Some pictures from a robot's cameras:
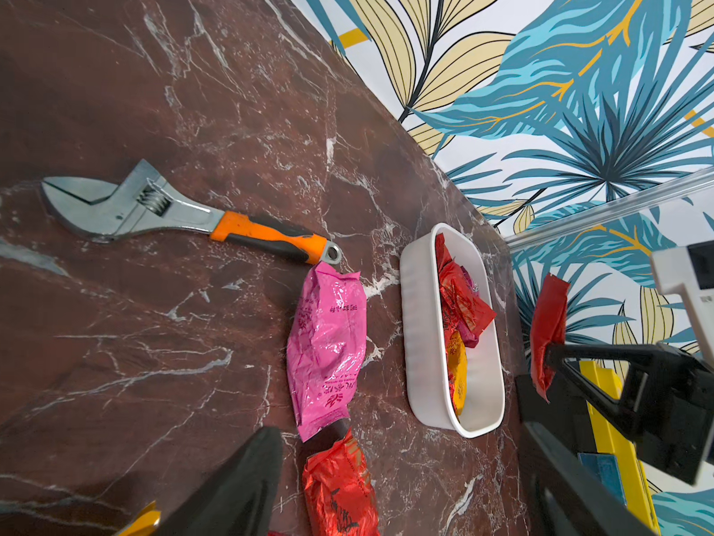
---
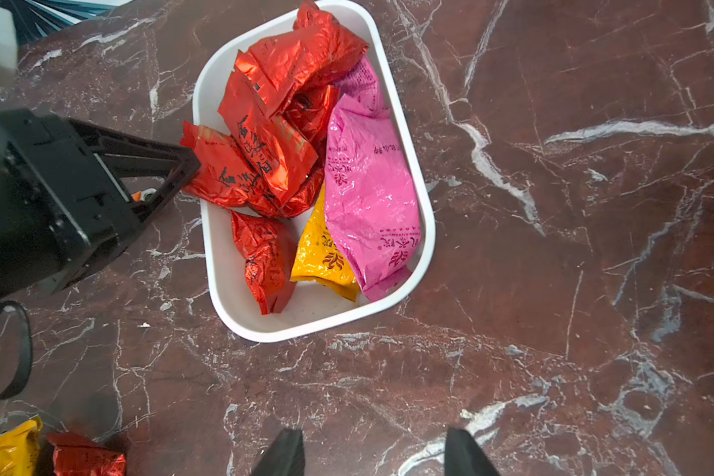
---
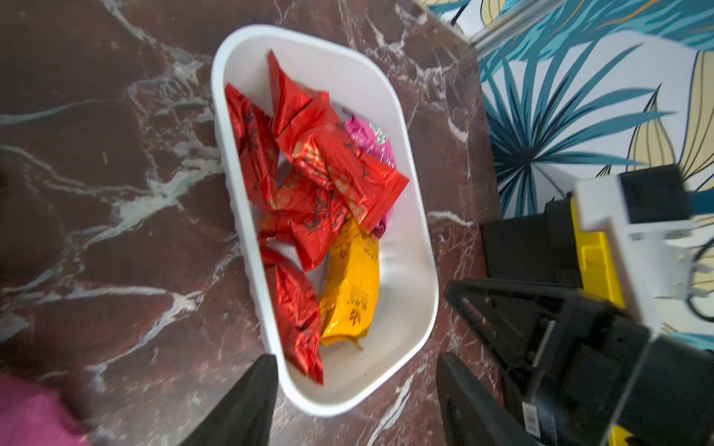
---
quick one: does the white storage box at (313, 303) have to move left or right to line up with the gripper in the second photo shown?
right

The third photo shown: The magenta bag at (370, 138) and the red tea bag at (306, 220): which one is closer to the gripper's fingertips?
red tea bag

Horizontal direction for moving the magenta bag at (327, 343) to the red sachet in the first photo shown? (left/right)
right

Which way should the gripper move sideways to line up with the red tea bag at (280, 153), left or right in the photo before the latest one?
left

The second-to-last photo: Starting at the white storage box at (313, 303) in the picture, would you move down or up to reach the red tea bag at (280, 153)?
up

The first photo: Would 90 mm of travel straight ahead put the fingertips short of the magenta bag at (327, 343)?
yes

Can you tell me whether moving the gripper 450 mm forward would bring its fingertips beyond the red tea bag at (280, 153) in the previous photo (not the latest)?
yes

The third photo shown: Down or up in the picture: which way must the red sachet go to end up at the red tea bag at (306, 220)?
down

